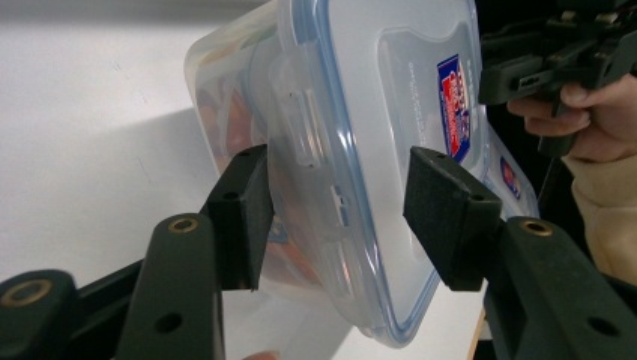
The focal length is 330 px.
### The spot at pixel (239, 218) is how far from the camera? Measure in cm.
Depth: 7.8 centimetres.

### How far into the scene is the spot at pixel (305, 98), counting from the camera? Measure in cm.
Its depth is about 9.2 centimetres.

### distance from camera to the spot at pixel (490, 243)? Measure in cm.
The camera is 7.7 centimetres from the spot at pixel (490, 243).

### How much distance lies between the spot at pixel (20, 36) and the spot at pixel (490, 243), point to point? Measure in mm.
roughly 168 millimetres

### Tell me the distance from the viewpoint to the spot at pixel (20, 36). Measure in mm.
Around 118 millimetres.

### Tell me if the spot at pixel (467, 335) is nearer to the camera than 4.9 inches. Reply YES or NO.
NO

